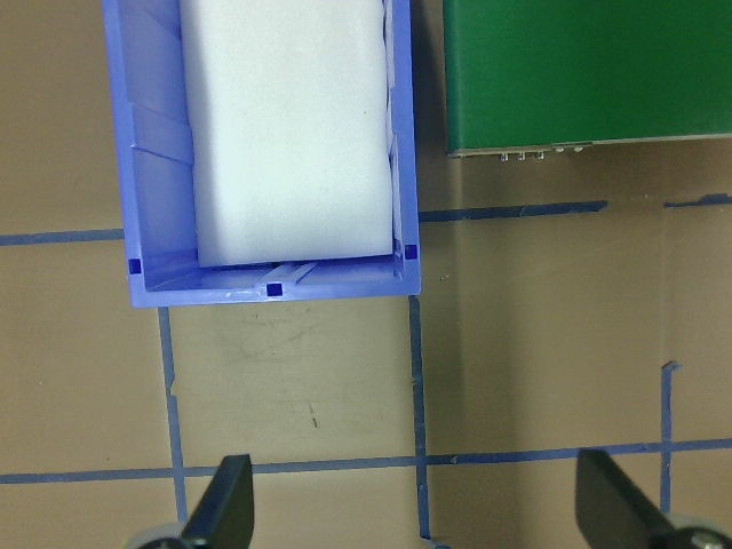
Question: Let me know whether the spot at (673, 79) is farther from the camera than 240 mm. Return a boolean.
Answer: True

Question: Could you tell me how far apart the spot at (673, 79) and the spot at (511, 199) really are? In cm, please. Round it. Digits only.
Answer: 16

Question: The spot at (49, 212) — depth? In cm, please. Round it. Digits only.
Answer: 50

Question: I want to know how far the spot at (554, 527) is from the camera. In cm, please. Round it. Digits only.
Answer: 53

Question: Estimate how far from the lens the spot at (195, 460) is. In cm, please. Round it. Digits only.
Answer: 53

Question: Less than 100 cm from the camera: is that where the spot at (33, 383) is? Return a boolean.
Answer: True

